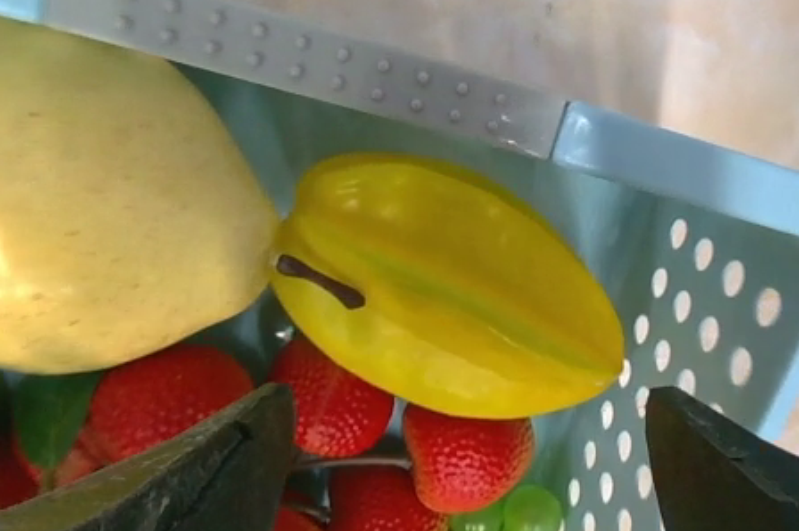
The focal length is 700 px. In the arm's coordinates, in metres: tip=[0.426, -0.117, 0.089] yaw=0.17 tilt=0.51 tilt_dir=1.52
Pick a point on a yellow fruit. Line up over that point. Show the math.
Yellow fruit: at (430, 284)
Where the gripper would land: (462, 348)
Offset right in the image ≈ -0.007 m
Offset up in the image ≈ 0.016 m
Image right, in the arm's axes = (cos(yaw), sin(yaw)) = (cos(0.17), sin(0.17)) = (0.986, 0.169)
Image up, in the arm's axes = (-sin(yaw), cos(yaw)) = (-0.169, 0.986)
Move = offset right × image right + offset up × image up = -0.007 × (0.986, 0.169) + 0.016 × (-0.169, 0.986) = (-0.010, 0.015) m
New position = tip + move = (0.426, -0.117) + (-0.010, 0.015) = (0.416, -0.102) m
Distance to move = √((-0.010)² + 0.015²) = 0.018 m
Lined up already (within 0.02 m)? 0.018 < 0.02, so yes
